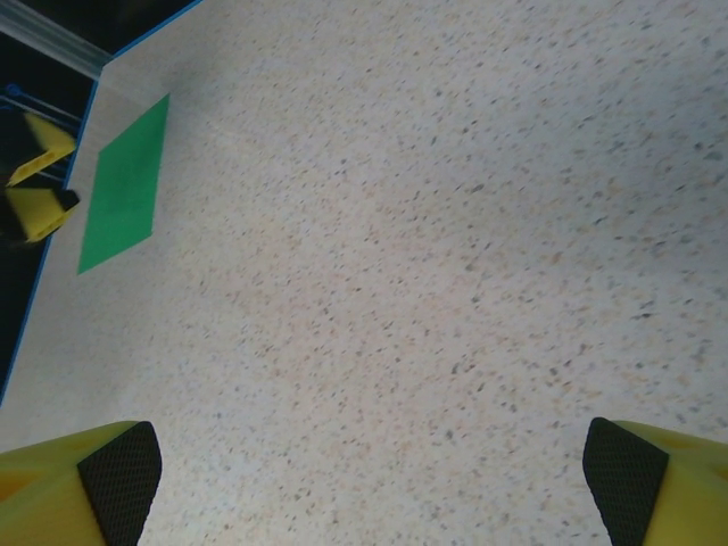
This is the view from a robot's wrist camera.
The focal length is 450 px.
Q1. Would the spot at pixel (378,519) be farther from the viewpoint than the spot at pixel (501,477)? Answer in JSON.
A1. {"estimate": true}

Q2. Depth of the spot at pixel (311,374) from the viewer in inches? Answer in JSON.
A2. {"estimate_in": 11.2}

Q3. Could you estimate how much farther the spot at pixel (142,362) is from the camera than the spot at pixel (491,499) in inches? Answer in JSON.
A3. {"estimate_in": 8.8}

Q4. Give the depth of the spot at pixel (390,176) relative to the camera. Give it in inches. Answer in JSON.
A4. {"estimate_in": 11.1}

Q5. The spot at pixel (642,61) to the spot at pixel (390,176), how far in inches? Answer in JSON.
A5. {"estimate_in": 5.6}

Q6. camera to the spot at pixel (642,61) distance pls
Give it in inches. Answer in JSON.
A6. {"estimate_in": 8.0}

